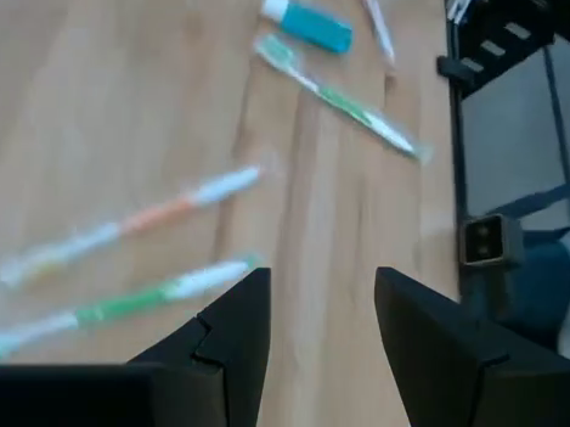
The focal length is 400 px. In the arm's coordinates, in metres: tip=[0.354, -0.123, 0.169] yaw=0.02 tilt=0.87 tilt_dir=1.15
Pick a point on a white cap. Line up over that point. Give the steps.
White cap: pixel (270, 12)
Going straight down, the gripper lands at: (184, 339)
Error right in the image ≈ 0.043 m
Error up in the image ≈ 0.278 m
Image right, in the arm's axes = (cos(yaw), sin(yaw)) = (cos(0.02), sin(0.02)) = (1.000, 0.020)
Image up, in the arm's axes = (-sin(yaw), cos(yaw)) = (-0.020, 1.000)
Move = error right × image right + error up × image up = 0.043 × (1.000, 0.020) + 0.278 × (-0.020, 1.000) = (0.037, 0.279) m
Target = tip + move = (0.354, -0.123) + (0.037, 0.279) = (0.391, 0.156) m
Distance to move = √(0.037² + 0.279²) = 0.281 m
Lined up already (within 0.02 m)? 0.281 ≥ 0.02, so no
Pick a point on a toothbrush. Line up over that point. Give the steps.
Toothbrush: pixel (51, 257)
Going straight down, the gripper lands at: (184, 339)
Error right in the image ≈ -0.082 m
Error up in the image ≈ 0.042 m
Image right, in the arm's axes = (cos(yaw), sin(yaw)) = (cos(0.02), sin(0.02)) = (1.000, 0.020)
Image up, in the arm's axes = (-sin(yaw), cos(yaw)) = (-0.020, 1.000)
Move = error right × image right + error up × image up = -0.082 × (1.000, 0.020) + 0.042 × (-0.020, 1.000) = (-0.083, 0.040) m
Target = tip + move = (0.354, -0.123) + (-0.083, 0.040) = (0.271, -0.083) m
Distance to move = √((-0.083)² + 0.040²) = 0.092 m
Lined up already (within 0.02 m)? 0.092 ≥ 0.02, so no
